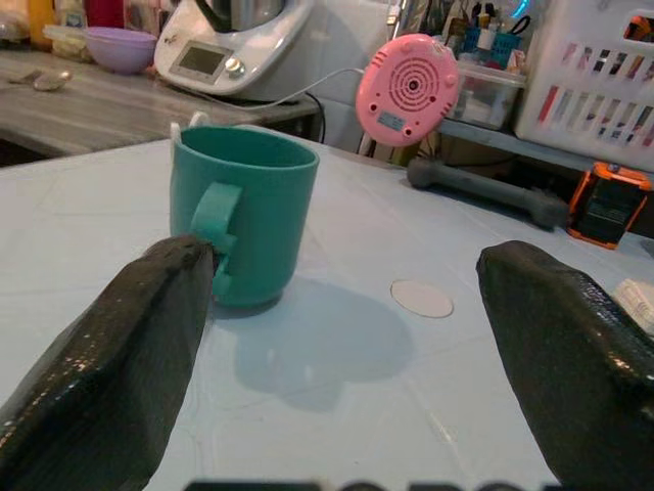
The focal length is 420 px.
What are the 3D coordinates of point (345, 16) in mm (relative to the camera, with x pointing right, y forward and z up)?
(44, 953, 514)

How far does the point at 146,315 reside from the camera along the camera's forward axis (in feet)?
0.204

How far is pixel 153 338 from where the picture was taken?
6.4cm

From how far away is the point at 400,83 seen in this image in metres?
0.572

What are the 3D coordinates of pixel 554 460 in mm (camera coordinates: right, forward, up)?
(40, 73, -39)

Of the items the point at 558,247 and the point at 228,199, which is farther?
the point at 558,247

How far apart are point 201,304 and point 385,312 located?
206 mm

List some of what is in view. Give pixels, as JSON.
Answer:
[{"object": "mug", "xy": [239, 221]}]

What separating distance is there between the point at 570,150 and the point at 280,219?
0.512 meters

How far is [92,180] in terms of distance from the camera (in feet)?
1.266

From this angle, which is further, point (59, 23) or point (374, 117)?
point (59, 23)

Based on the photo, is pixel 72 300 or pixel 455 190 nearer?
pixel 72 300

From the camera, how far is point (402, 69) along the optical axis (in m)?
0.568

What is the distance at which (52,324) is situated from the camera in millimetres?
212

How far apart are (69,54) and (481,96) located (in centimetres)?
88.2

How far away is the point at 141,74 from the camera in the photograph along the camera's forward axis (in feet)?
3.009

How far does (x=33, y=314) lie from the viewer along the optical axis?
21.6 cm

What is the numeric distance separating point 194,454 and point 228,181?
0.389 ft
